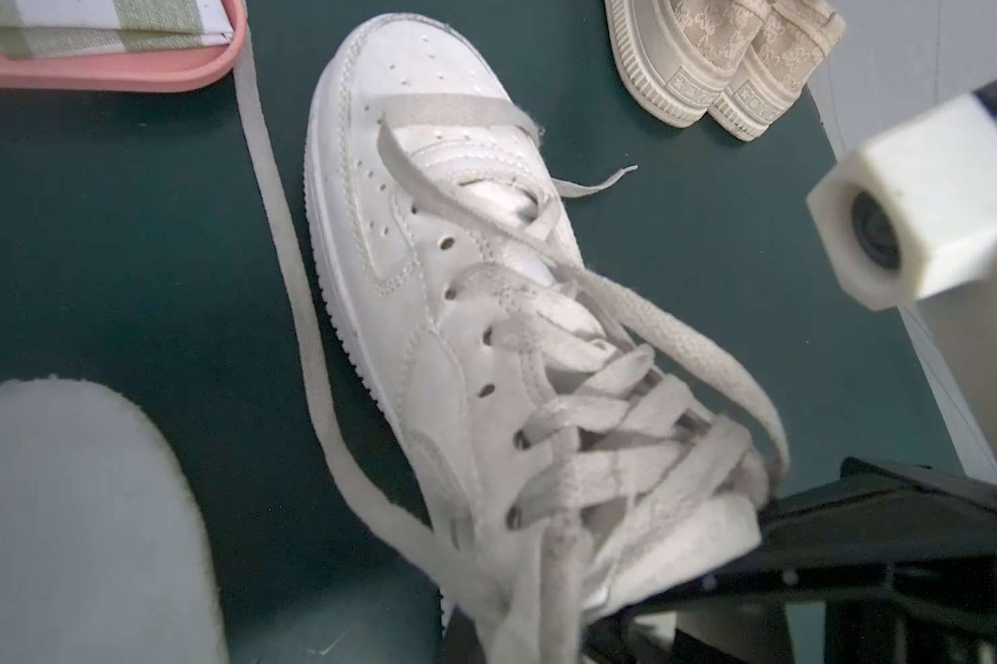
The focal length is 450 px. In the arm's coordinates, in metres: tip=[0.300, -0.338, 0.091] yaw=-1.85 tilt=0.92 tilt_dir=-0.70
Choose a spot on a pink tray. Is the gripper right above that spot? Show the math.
Pink tray: pixel (75, 70)
Going straight down, the gripper lands at: (406, 578)
Error right in the image: about -0.119 m
Error up in the image: about 0.141 m
Image right, in the arm's axes = (cos(yaw), sin(yaw)) = (cos(-1.85), sin(-1.85)) = (-0.276, -0.961)
Image up, in the arm's axes = (-sin(yaw), cos(yaw)) = (0.961, -0.276)
Move = error right * image right + error up * image up = -0.119 * (-0.276, -0.961) + 0.141 * (0.961, -0.276) = (0.168, 0.075) m
New position = tip + move = (0.300, -0.338) + (0.168, 0.075) = (0.468, -0.263) m
Distance to move = sqrt(0.168^2 + 0.075^2) = 0.184 m
Lined up (within 0.02 m)? 0.184 >= 0.02, so no
